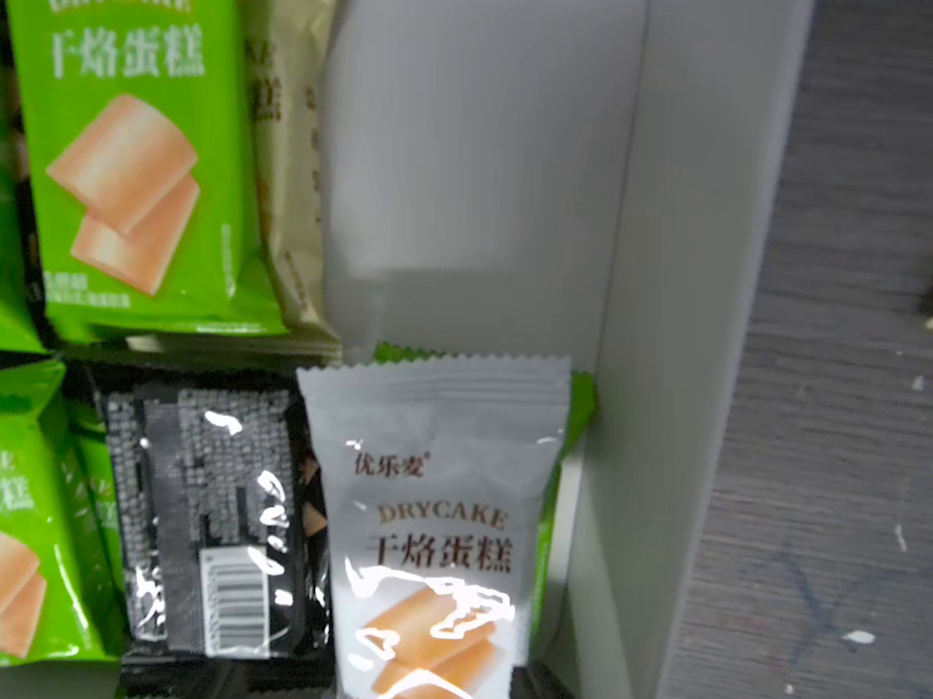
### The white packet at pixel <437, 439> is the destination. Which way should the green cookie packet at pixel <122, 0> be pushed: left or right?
right

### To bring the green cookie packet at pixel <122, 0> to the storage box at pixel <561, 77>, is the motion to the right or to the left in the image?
right

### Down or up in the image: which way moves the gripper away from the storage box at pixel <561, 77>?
down

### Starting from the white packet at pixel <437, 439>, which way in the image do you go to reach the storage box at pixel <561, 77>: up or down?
up

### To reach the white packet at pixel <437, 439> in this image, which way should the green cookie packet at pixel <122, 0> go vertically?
down

